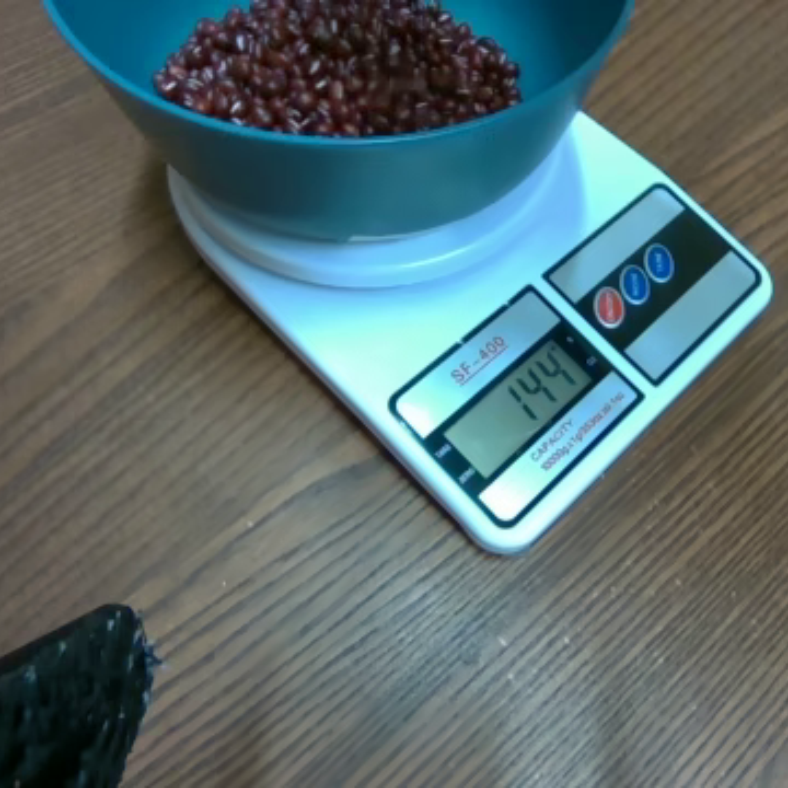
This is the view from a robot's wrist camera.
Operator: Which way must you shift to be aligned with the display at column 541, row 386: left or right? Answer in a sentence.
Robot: To center on the display at column 541, row 386, the arm must translate right.
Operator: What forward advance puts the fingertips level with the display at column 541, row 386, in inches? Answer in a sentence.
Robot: Moving straight along its axis, the tool tip reaches the level of the display at column 541, row 386 after 6 inches.
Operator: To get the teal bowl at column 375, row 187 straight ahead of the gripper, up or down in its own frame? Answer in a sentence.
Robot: In the gripper frame, pointing straight at the teal bowl at column 375, row 187 requires the gripper to move up.
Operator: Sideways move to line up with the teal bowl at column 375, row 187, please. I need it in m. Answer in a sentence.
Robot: To be in line with the teal bowl at column 375, row 187, the fingertips should slide 0.03 meters left.
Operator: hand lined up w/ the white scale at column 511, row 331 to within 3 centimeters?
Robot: yes
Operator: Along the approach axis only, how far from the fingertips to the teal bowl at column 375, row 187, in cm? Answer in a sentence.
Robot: The fingertips would draw level with the teal bowl at column 375, row 187 after a forward move of 12 centimeters.
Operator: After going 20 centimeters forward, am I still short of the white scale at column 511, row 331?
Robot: no
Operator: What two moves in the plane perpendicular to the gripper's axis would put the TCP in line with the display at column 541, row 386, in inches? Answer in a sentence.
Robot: The sideways and vertical offset from the gripper's axis to the display at column 541, row 386 is 1 inch right and 1 inch down.
